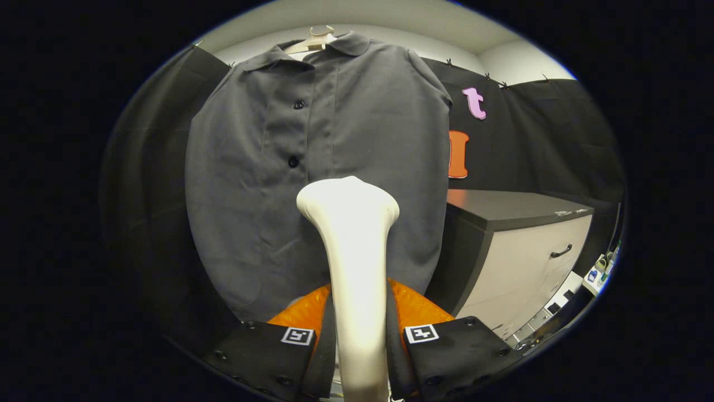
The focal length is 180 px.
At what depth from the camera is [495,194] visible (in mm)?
397

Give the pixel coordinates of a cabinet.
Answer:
(524, 251)

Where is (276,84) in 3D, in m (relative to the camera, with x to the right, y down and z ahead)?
(-0.140, -0.231, 0.205)

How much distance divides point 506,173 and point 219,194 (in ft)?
4.914

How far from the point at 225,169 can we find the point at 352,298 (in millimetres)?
268

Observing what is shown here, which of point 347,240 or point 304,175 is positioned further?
point 304,175

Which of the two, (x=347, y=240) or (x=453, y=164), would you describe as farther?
(x=453, y=164)

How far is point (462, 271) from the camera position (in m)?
0.215

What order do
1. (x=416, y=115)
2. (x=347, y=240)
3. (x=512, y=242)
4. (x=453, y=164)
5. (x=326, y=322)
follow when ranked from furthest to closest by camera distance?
(x=453, y=164)
(x=416, y=115)
(x=512, y=242)
(x=347, y=240)
(x=326, y=322)

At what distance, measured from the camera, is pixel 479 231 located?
0.607 ft

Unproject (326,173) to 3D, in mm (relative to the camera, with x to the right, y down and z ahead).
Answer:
(-49, -53, 237)

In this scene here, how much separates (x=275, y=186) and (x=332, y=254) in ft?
0.539

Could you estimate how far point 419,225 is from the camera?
0.800 feet

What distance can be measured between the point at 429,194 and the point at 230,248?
31.6cm

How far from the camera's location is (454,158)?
3.131 feet

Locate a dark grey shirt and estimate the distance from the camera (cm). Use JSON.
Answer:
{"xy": [318, 167], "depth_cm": 23.5}

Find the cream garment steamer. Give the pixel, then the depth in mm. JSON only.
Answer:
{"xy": [351, 245], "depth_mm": 123}

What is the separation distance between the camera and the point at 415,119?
0.228 meters

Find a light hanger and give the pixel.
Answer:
[316,38]

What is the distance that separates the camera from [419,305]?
0.318 ft

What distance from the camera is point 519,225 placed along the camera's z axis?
0.176 m
